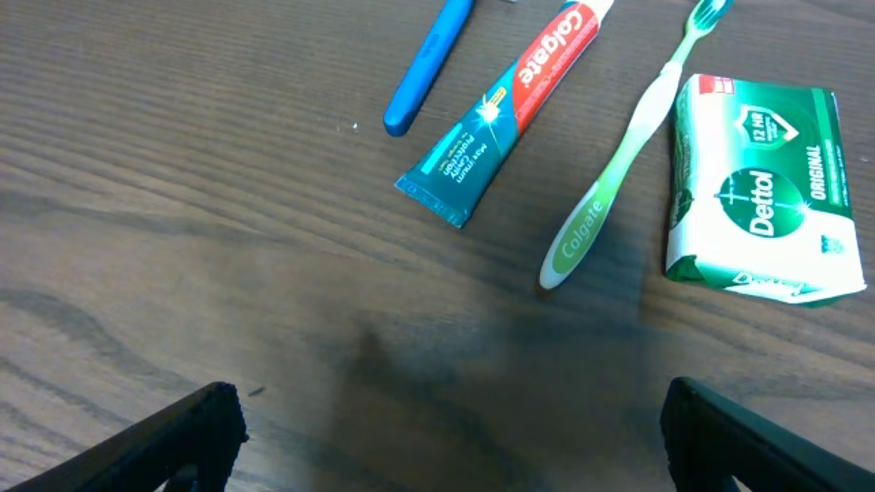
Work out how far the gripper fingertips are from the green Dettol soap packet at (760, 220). 132 mm
